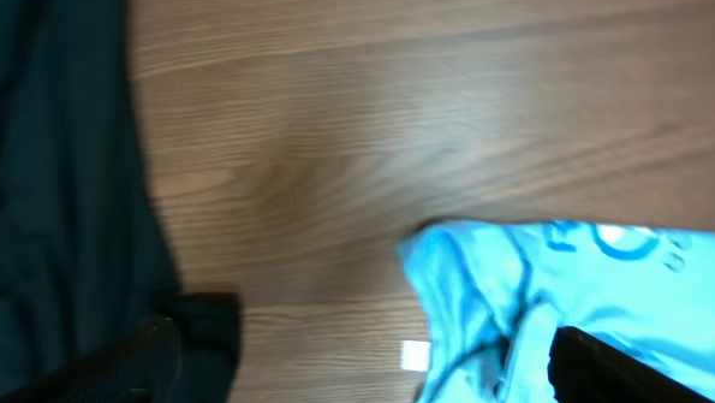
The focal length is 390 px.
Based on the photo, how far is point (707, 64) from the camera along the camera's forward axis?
1.000 feet

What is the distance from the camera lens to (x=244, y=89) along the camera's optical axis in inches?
12.87

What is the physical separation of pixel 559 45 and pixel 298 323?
0.32 m

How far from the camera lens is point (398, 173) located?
32.7cm

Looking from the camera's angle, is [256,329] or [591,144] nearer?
[591,144]

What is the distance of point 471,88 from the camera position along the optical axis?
0.32 m

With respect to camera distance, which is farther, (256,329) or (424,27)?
(256,329)

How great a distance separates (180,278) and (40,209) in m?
0.13

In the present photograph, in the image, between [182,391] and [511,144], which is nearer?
[511,144]

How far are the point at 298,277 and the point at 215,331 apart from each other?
8.1cm

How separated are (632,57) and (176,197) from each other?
39.7 centimetres

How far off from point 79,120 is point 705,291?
547 millimetres

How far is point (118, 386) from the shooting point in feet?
0.24

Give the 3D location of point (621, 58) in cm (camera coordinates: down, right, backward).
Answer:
(-11.6, 21.4, -30.8)

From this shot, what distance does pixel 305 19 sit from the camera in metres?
0.32

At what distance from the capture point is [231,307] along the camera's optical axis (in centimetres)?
34.4

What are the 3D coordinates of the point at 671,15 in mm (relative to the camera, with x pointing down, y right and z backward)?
(-149, 250, -303)

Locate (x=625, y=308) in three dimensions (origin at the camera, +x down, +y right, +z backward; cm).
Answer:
(9.2, 23.0, -32.7)

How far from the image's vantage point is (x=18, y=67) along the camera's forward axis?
320 millimetres

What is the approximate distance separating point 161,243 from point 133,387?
0.29 m

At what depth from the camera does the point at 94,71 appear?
0.32m
